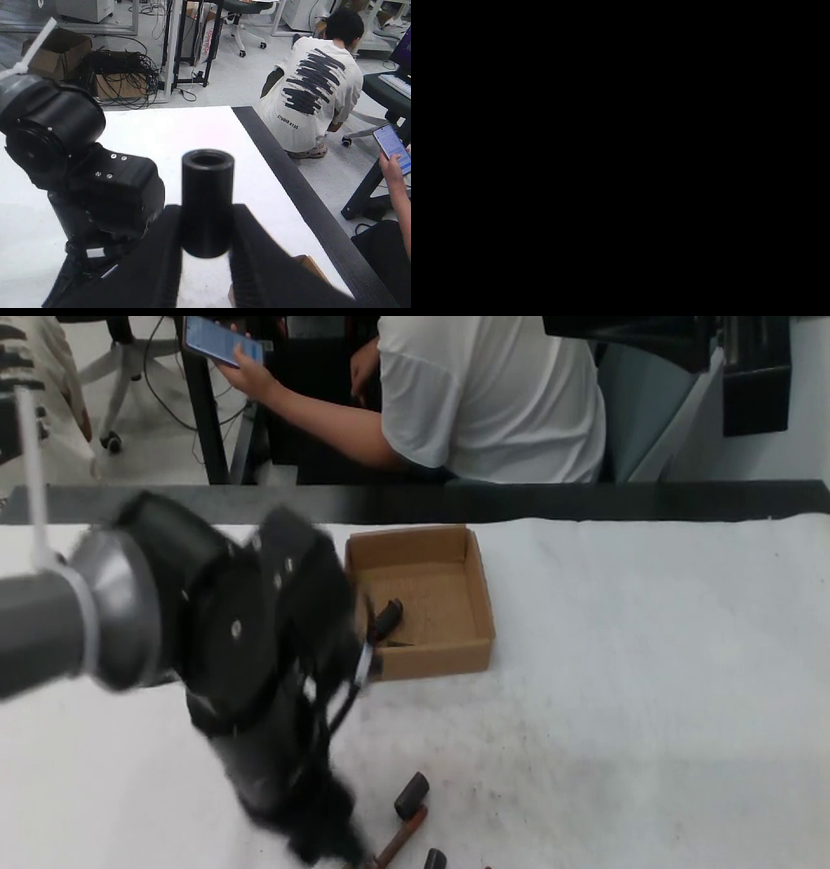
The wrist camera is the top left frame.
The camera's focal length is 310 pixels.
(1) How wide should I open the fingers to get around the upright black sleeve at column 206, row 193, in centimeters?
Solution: 1.7 centimeters
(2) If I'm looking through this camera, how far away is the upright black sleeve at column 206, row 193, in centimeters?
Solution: 10.0 centimeters
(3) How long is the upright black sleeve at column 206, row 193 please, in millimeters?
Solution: 37 millimeters
